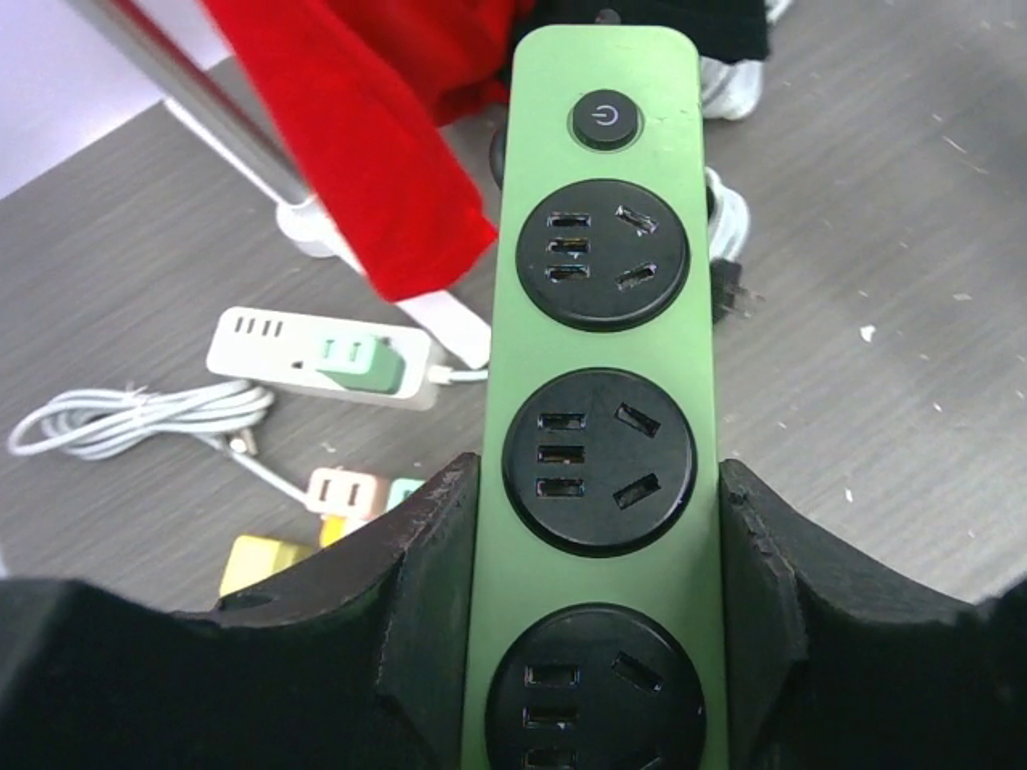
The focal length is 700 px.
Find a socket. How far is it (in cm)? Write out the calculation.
Location: (594, 693)
Edge pixels: (491, 686), (700, 686)
Size in pixels = 700 - 491 = 209 px
True size ≈ 3.5 cm
Depth = focal length × true size / size in pixels = 700 × 3.5 / 209 = 11.7 cm
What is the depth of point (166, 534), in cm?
47.7
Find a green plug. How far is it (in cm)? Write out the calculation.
Location: (358, 361)
Edge pixels: (314, 356), (403, 367)
Size in pixels = √((403 - 314)² + (367 - 356)²) = 90 px
True size ≈ 5.3 cm
Depth = focal length × true size / size in pixels = 700 × 5.3 / 90 = 41.2 cm
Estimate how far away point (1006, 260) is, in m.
0.446
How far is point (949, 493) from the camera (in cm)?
41.1
